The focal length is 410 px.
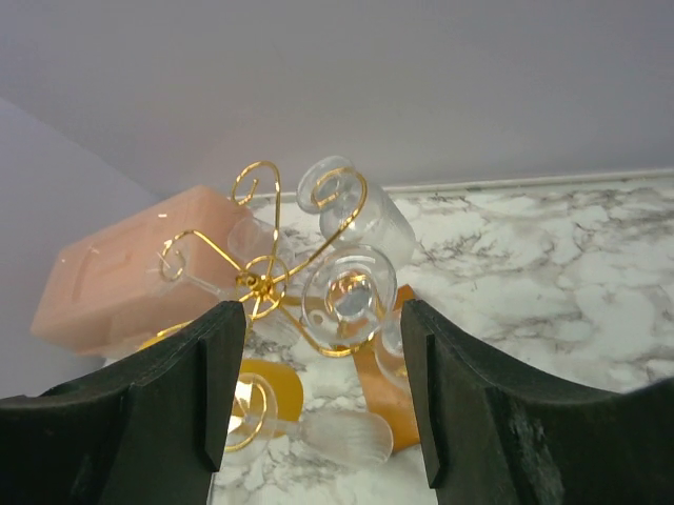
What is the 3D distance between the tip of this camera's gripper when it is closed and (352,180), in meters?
0.20

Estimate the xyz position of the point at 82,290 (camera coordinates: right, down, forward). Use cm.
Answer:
(-45.0, 6.3, 71.7)

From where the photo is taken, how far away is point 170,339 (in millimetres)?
103

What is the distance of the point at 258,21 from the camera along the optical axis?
1.657ft

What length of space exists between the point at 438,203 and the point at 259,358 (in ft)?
1.35

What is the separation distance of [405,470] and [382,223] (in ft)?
1.19

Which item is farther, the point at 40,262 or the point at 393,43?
the point at 40,262

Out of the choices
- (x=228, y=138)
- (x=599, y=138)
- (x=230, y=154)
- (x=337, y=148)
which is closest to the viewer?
(x=599, y=138)

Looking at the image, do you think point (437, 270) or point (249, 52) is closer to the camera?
point (249, 52)

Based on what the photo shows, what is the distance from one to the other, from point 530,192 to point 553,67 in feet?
0.68

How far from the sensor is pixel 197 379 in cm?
9.7

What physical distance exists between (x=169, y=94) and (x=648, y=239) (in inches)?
29.21

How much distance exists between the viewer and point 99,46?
2.056 ft

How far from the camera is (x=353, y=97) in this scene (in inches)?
22.99

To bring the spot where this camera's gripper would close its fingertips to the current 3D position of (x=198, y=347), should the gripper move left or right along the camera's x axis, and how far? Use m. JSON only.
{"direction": "left", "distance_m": 0.028}

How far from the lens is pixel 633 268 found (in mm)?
511

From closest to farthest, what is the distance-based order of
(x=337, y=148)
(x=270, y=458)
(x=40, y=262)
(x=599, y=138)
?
(x=599, y=138)
(x=270, y=458)
(x=337, y=148)
(x=40, y=262)

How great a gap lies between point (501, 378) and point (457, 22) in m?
0.47

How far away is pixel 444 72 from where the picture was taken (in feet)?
1.66

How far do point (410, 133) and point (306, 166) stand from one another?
0.24 metres

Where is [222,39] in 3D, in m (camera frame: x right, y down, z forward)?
(-0.156, -0.287, 0.547)

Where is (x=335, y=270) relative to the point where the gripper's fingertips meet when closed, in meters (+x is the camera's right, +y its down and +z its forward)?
(0.003, -0.009, 0.136)

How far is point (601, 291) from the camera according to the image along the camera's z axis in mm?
517

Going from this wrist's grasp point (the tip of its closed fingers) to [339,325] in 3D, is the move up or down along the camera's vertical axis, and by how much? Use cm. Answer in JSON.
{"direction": "down", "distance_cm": 2.7}

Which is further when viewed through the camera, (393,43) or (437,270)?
(437,270)

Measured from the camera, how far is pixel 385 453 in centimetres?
41.8

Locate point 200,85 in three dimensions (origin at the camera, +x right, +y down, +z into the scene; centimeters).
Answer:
(-21.9, -26.6, 64.7)
